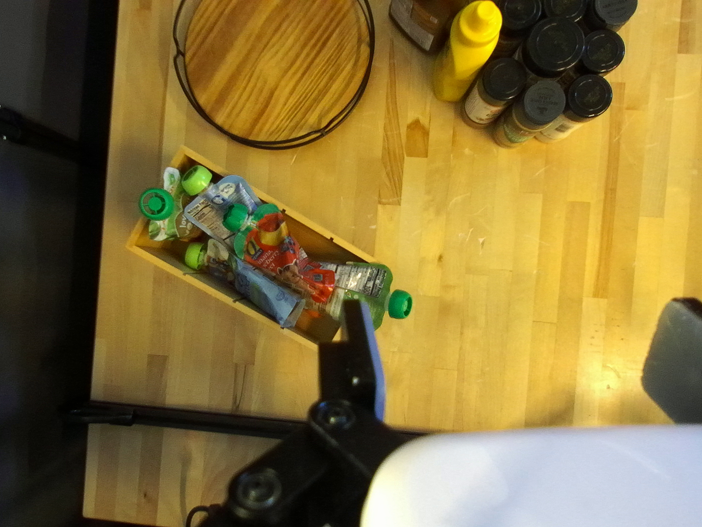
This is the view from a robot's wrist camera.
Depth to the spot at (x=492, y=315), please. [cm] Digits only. 64.8
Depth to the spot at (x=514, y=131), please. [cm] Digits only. 59.2
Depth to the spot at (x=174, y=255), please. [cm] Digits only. 59.2
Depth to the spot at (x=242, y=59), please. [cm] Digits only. 62.8
